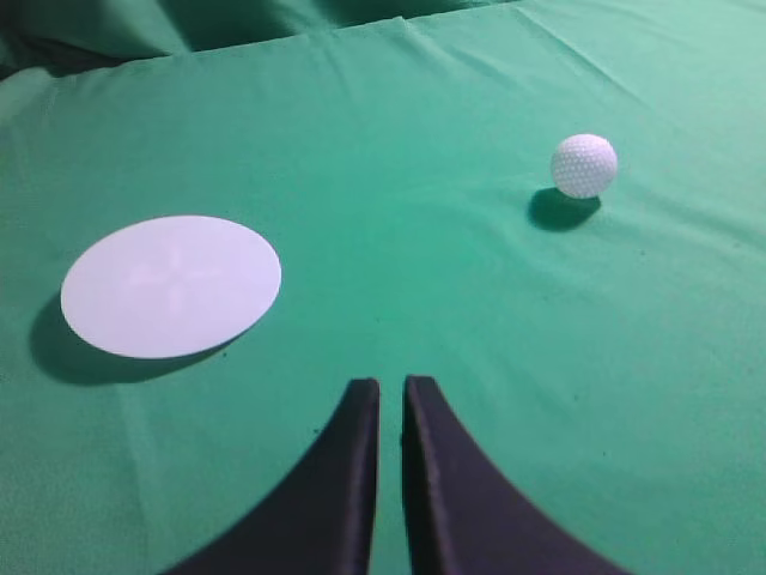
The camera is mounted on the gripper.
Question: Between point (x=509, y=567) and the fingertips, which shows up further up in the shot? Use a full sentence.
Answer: In the shot, the fingertips appear further up.

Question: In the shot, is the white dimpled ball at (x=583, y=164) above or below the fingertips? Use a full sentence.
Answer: In the shot, the white dimpled ball at (x=583, y=164) is above the fingertips.

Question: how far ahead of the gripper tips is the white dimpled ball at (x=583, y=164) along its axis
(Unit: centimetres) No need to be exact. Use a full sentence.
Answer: Along the tool axis, the white dimpled ball at (x=583, y=164) sits beyond the tool tip by 25cm.

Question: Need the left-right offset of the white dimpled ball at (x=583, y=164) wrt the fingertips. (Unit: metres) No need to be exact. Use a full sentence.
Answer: The lateral move that lines the hand up with the white dimpled ball at (x=583, y=164) is 0.12m right.

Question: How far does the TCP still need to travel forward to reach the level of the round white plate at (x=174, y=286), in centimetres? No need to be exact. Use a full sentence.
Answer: Counting only the direction the gripper points, the round white plate at (x=174, y=286) is ahead of the jaw tips by 21cm.

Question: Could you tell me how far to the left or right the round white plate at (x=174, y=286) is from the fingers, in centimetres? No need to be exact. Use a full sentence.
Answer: The left-right offset of the round white plate at (x=174, y=286) with respect to the end effector is 12cm left.

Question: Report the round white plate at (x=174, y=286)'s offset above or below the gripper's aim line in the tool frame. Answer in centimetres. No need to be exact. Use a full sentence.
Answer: In the tool frame, the vertical correction needed to align with the round white plate at (x=174, y=286) is 6cm down.

